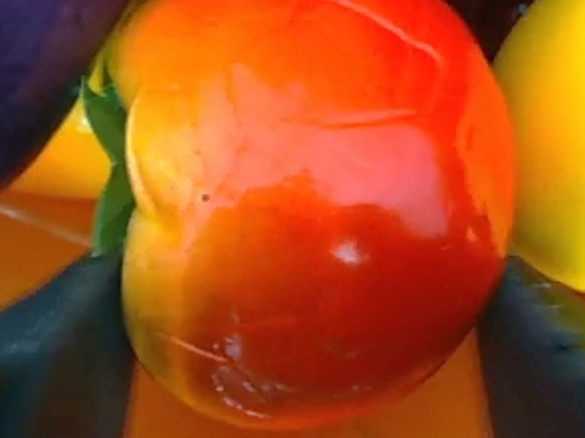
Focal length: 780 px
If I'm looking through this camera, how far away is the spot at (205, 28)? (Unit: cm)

About 10.1 centimetres from the camera.

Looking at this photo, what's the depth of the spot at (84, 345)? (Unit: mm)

Estimated at 100 millimetres.

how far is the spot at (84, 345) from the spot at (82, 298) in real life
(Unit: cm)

They're about 0.8 centimetres apart.

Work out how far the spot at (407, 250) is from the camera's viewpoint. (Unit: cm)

About 10.2 centimetres.

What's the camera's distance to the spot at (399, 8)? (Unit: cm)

Estimated at 10.4 centimetres.

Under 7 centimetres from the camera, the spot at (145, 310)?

no

